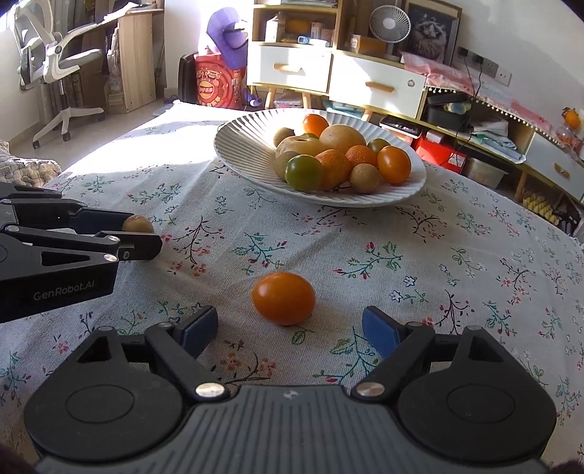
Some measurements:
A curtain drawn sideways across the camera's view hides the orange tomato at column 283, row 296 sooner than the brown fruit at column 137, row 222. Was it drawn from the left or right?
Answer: right
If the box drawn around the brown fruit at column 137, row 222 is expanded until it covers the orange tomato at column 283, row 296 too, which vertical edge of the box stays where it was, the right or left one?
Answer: left
